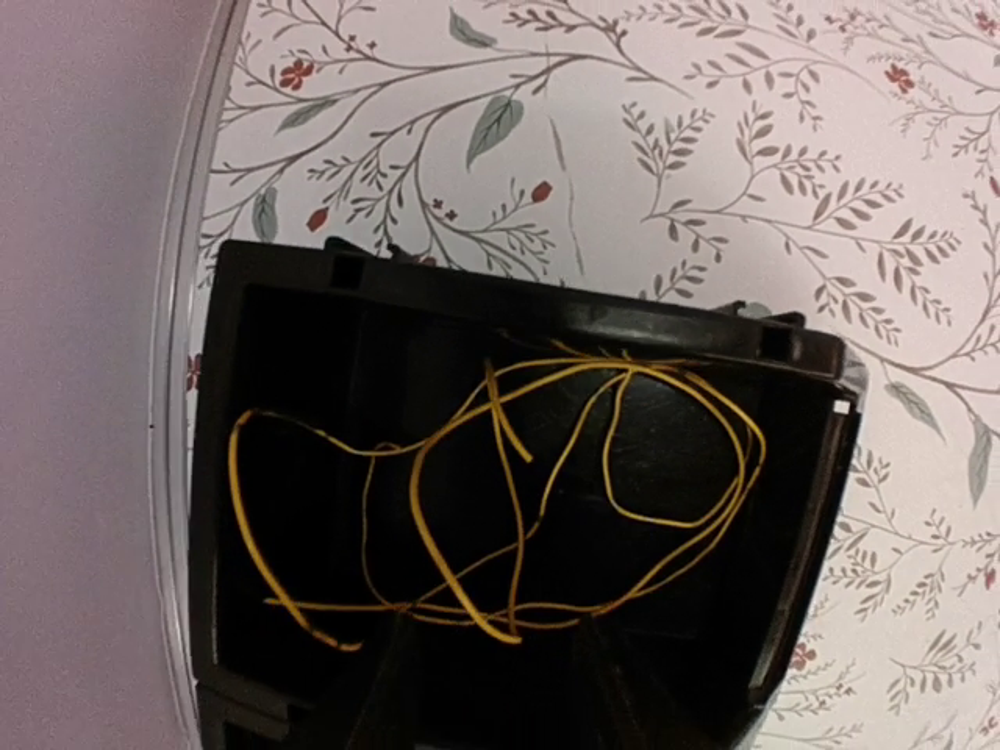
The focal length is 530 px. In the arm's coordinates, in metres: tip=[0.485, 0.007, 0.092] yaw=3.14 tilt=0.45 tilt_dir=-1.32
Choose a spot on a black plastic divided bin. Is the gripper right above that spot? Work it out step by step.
Black plastic divided bin: at (360, 344)
Going straight down, the gripper lands at: (526, 516)
Error right in the image ≈ -0.058 m
Error up in the image ≈ 0.059 m
Image right, in the arm's axes = (cos(yaw), sin(yaw)) = (cos(3.14), sin(3.14)) = (-1.000, 0.002)
Image up, in the arm's axes = (-sin(yaw), cos(yaw)) = (-0.002, -1.000)
Move = error right × image right + error up × image up = -0.058 × (-1.000, 0.002) + 0.059 × (-0.002, -1.000) = (0.058, -0.059) m
New position = tip + move = (0.485, 0.007) + (0.058, -0.059) = (0.543, -0.052) m
Distance to move = √(0.058² + (-0.059)²) = 0.083 m
Lined up (within 0.02 m)? 0.083 ≥ 0.02, so no
